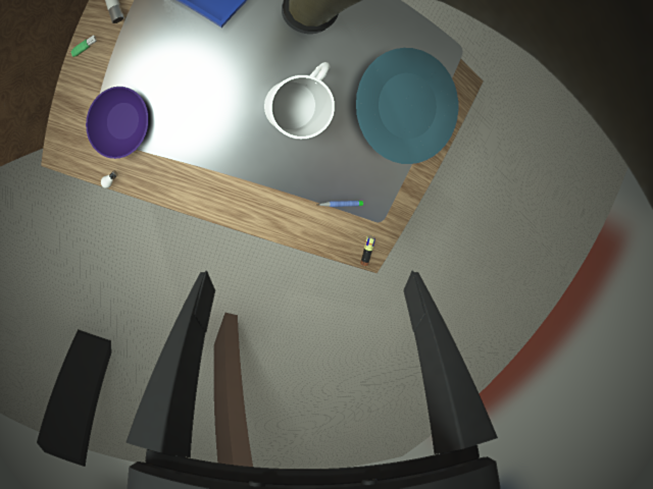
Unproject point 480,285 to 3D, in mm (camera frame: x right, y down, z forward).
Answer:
(1348, 363, 2222)

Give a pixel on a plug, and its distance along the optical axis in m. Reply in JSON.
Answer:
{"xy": [83, 46], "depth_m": 0.249}

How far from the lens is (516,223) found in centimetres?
199.6

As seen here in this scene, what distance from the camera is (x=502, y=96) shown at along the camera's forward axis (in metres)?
1.406

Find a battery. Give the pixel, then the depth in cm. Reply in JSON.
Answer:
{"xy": [367, 250], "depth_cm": 58.1}

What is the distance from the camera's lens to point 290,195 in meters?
0.496

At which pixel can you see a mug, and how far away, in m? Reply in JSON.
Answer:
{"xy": [301, 104], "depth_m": 0.419}

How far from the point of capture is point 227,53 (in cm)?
34.9

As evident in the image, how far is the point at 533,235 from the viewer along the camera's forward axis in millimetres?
2158

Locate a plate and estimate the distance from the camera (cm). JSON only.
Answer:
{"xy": [407, 105], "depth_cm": 46.4}

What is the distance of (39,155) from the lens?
85.4 centimetres

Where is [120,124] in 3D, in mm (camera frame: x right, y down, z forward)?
(-331, -193, 344)

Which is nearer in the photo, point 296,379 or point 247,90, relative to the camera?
point 247,90

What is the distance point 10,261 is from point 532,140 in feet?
12.228

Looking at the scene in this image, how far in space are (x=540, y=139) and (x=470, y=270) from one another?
1.216 m

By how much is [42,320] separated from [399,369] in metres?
3.071

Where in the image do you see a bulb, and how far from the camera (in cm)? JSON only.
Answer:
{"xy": [108, 179], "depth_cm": 36.7}

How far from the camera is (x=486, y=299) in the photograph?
236.4cm

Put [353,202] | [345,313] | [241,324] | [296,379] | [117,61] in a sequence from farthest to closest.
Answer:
[296,379] > [345,313] > [241,324] > [353,202] > [117,61]

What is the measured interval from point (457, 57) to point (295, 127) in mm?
363

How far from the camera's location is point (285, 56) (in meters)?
0.376

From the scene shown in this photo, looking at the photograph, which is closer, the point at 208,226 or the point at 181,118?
the point at 181,118

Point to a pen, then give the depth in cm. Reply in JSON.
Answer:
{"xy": [342, 204], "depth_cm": 52.1}
